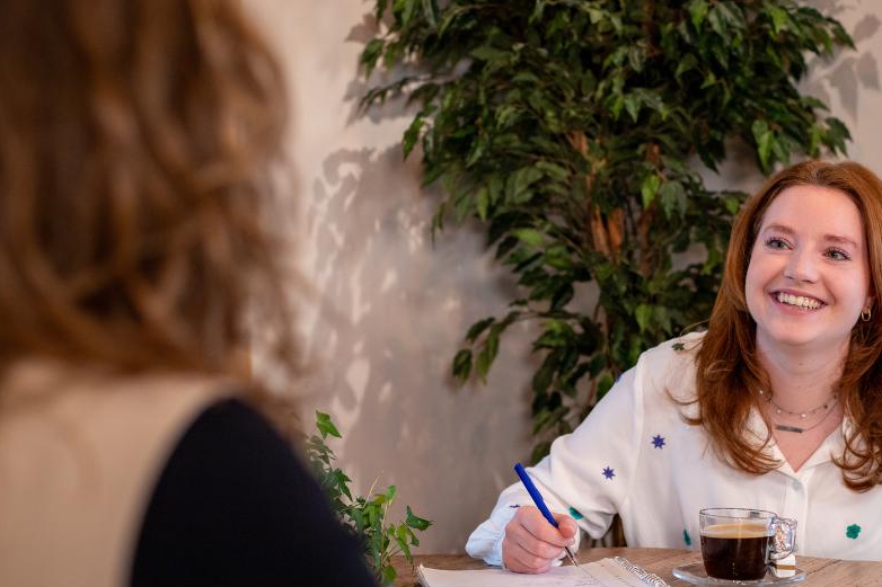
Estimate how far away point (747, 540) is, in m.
1.44
